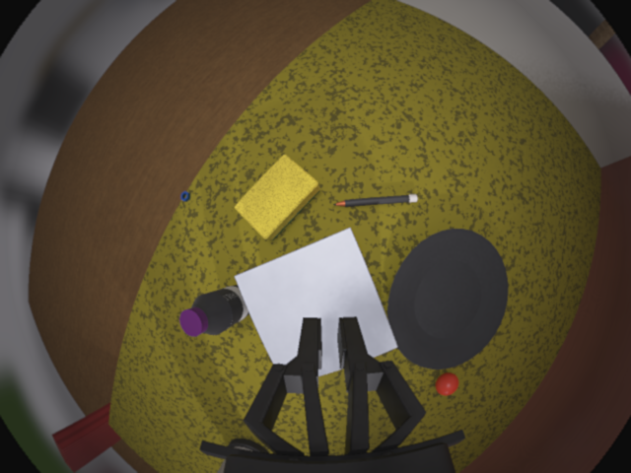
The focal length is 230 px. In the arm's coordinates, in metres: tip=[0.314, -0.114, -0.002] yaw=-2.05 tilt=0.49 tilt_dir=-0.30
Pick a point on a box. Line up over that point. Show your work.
Box: pixel (315, 292)
Spot straight below the gripper: (331, 303)
Offset right in the image ≈ -0.015 m
Offset up in the image ≈ 0.012 m
Image right, in the arm's axes = (cos(yaw), sin(yaw)) = (cos(-2.05), sin(-2.05)) = (-0.461, -0.887)
Image up, in the arm's axes = (-sin(yaw), cos(yaw)) = (0.887, -0.461)
Move = offset right * image right + offset up * image up = -0.015 * (-0.461, -0.887) + 0.012 * (0.887, -0.461) = (0.018, 0.008) m
Target = tip + move = (0.314, -0.114) + (0.018, 0.008) = (0.332, -0.106) m
Distance to move = sqrt(0.018^2 + 0.008^2) = 0.01970 m
Already lined up (within 0.02 m)? 0.01970 < 0.02, so yes
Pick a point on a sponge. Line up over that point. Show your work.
Sponge: pixel (277, 197)
Spot straight below the gripper: (331, 303)
Offset right in the image ≈ -0.072 m
Offset up in the image ≈ 0.124 m
Image right, in the arm's axes = (cos(yaw), sin(yaw)) = (cos(-2.05), sin(-2.05)) = (-0.461, -0.887)
Image up, in the arm's axes = (-sin(yaw), cos(yaw)) = (0.887, -0.461)
Move = offset right * image right + offset up * image up = -0.072 * (-0.461, -0.887) + 0.124 * (0.887, -0.461) = (0.143, 0.007) m
Target = tip + move = (0.314, -0.114) + (0.143, 0.007) = (0.457, -0.107) m
Distance to move = sqrt(0.143^2 + 0.007^2) = 0.143 m
Already lined up (within 0.02 m)? 0.143 >= 0.02, so no
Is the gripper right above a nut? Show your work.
Nut: pixel (183, 196)
Spot straight below the gripper: (331, 303)
Offset right in the image ≈ -0.256 m
Offset up in the image ≈ 0.145 m
Image right, in the arm's axes = (cos(yaw), sin(yaw)) = (cos(-2.05), sin(-2.05)) = (-0.461, -0.887)
Image up, in the arm's axes = (-sin(yaw), cos(yaw)) = (0.887, -0.461)
Move = offset right * image right + offset up * image up = -0.256 * (-0.461, -0.887) + 0.145 * (0.887, -0.461) = (0.247, 0.160) m
Target = tip + move = (0.314, -0.114) + (0.247, 0.160) = (0.561, 0.046) m
Distance to move = sqrt(0.247^2 + 0.160^2) = 0.294 m
Lined up (within 0.02 m)? 0.294 >= 0.02, so no
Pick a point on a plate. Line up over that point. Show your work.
Plate: pixel (448, 299)
Spot straight below the gripper: (331, 303)
Offset right in the image ≈ 0.177 m
Offset up in the image ≈ -0.021 m
Image right, in the arm's axes = (cos(yaw), sin(yaw)) = (cos(-2.05), sin(-2.05)) = (-0.461, -0.887)
Image up, in the arm's axes = (-sin(yaw), cos(yaw)) = (0.887, -0.461)
Move = offset right * image right + offset up * image up = 0.177 * (-0.461, -0.887) + (-0.021) * (0.887, -0.461) = (-0.100, -0.147) m
Target = tip + move = (0.314, -0.114) + (-0.100, -0.147) = (0.214, -0.261) m
Distance to move = sqrt((-0.100)^2 + (-0.147)^2) = 0.178 m
Already lined up (within 0.02 m)? 0.178 >= 0.02, so no
